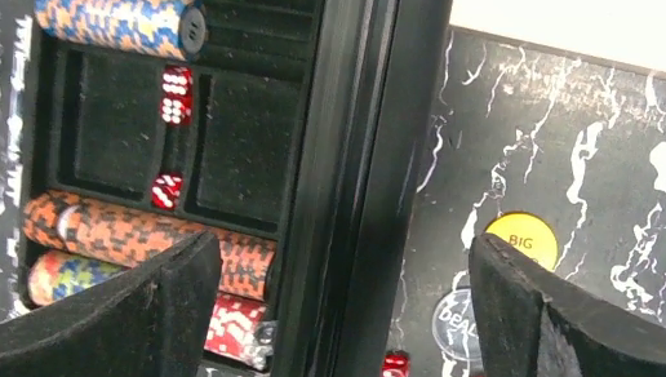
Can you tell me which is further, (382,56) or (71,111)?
(71,111)

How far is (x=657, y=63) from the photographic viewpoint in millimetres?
305

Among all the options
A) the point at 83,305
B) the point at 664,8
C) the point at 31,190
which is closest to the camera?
the point at 83,305

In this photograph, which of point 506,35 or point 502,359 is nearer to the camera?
point 502,359

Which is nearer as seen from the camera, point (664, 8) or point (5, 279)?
point (664, 8)

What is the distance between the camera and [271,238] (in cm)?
38.2

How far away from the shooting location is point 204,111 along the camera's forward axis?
38.6 centimetres

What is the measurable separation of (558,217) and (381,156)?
0.802 ft

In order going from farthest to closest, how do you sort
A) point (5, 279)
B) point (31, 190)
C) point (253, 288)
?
point (5, 279), point (31, 190), point (253, 288)

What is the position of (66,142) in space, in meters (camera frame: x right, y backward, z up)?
(-0.189, -0.409, 0.033)

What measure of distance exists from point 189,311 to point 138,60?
0.298 meters

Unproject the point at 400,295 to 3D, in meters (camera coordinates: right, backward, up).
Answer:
(0.047, -0.386, -0.073)

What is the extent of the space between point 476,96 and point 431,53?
22.1cm

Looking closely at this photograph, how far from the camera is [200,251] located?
142mm

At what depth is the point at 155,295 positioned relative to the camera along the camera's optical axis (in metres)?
0.109

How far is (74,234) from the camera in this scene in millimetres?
385

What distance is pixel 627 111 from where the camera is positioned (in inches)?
13.04

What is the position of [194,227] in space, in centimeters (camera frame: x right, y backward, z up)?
(-9.2, -38.1, -2.6)

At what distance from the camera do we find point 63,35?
370 millimetres

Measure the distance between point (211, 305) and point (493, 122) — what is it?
251mm

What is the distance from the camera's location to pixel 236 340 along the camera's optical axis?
0.370 metres

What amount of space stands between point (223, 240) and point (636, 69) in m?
0.277

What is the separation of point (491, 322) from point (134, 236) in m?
0.301
